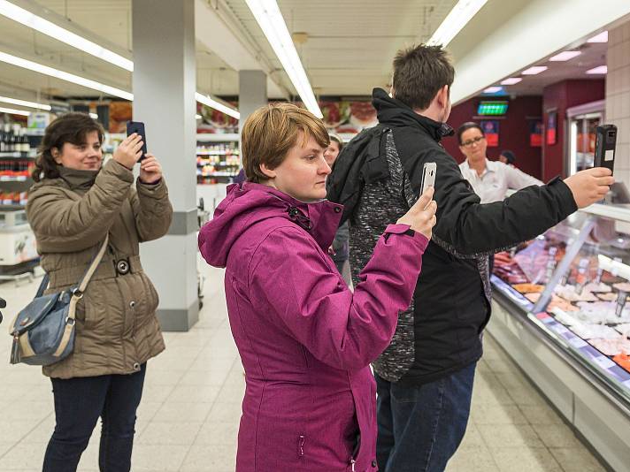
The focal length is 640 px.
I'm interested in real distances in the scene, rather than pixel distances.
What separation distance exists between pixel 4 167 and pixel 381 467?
950 centimetres

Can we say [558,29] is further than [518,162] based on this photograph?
No

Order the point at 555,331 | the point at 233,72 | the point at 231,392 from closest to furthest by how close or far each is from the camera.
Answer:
1. the point at 555,331
2. the point at 231,392
3. the point at 233,72

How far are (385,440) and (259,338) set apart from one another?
108 centimetres

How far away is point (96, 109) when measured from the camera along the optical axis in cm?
2045

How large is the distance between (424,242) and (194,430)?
2.89m

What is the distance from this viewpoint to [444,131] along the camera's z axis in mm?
1994

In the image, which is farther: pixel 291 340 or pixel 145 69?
pixel 145 69

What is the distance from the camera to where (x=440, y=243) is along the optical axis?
1855mm

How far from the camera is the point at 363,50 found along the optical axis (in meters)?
12.8

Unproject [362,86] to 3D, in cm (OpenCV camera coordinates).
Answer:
(139, -439, 1870)

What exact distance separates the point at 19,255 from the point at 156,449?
6.20 meters

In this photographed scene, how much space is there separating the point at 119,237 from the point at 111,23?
910cm

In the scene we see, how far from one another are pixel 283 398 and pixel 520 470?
233cm

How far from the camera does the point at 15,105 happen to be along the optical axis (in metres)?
16.2

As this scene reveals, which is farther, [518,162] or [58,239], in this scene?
[518,162]

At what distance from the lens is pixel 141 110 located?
618 cm

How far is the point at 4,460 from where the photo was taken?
3436 millimetres

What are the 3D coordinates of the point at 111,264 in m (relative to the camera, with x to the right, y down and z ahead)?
(-0.80, 0.11, 2.50)

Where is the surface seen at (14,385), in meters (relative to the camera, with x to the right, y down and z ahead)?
(-2.23, 1.11, 4.71)

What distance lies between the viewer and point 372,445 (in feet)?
5.23

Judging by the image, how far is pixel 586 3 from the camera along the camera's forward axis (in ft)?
17.2

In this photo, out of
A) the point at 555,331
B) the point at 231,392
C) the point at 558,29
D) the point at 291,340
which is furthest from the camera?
the point at 558,29
